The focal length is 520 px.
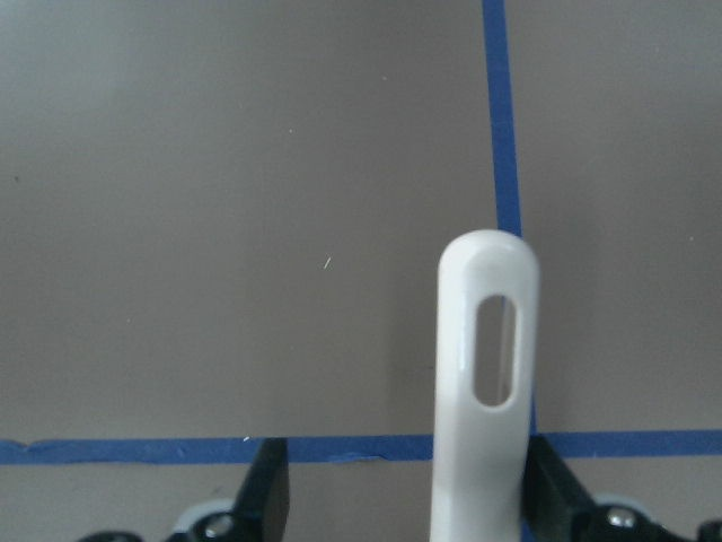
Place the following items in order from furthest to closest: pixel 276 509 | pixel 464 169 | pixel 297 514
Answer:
pixel 464 169 → pixel 297 514 → pixel 276 509

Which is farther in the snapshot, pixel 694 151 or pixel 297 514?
pixel 694 151

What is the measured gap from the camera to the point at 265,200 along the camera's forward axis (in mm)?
220

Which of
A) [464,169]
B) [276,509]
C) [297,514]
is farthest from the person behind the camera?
[464,169]

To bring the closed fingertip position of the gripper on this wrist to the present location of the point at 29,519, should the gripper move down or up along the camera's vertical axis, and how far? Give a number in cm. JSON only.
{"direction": "down", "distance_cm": 3.8}

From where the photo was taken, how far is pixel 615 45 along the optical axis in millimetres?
229

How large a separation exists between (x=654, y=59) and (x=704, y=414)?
0.151m

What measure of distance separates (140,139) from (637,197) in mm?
212

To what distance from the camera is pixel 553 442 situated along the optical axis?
204 mm

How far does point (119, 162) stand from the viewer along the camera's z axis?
223 millimetres

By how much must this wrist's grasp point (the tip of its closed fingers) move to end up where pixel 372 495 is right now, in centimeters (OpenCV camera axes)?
(-0.8, 2.8, 4.1)

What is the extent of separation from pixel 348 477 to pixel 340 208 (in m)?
0.107

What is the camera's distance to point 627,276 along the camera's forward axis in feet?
0.700

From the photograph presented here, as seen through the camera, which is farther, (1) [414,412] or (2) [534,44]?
(2) [534,44]

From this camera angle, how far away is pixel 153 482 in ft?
0.667

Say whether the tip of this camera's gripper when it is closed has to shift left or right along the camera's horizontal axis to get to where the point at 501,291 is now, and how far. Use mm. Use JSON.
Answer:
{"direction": "right", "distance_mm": 28}

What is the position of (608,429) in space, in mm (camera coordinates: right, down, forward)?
(96, 61, 204)

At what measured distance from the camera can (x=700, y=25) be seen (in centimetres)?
23.0

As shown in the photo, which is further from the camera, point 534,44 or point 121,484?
point 534,44

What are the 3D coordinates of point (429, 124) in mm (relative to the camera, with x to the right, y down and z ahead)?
(29, -63, 224)

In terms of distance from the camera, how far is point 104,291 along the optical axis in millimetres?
215

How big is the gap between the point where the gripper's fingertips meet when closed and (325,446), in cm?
5.3

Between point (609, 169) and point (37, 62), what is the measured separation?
253 mm

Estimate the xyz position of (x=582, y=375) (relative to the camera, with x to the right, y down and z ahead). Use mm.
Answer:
(87, 41, 208)

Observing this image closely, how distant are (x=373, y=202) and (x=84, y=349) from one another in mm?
132

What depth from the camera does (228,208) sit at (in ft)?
0.721
